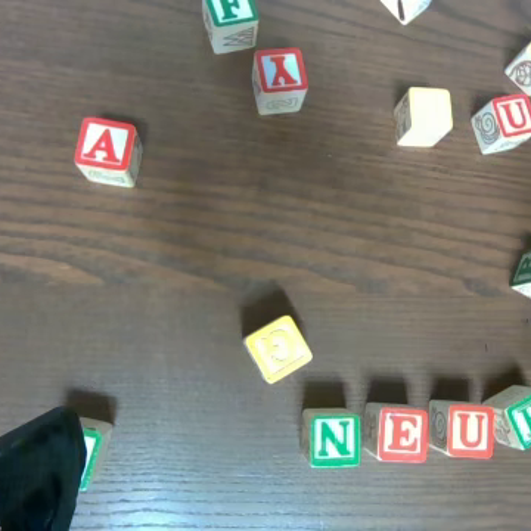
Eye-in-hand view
Query: Were the photo printed and hung upside down on a wall, which of the yellow cube @ x=424, y=108 or the block @ x=276, y=345 would be seen nearer the floor?
Result: the yellow cube
Query: For a person standing where the camera is and facing the same way, which hand, right or left, is nearer to the yellow cube @ x=424, y=108?
Result: right
Query: If this shot were displayed unmirrored, unlike a selfie preview, is the yellow cube @ x=424, y=108 on the left or right of the block @ x=276, y=345?
Result: right
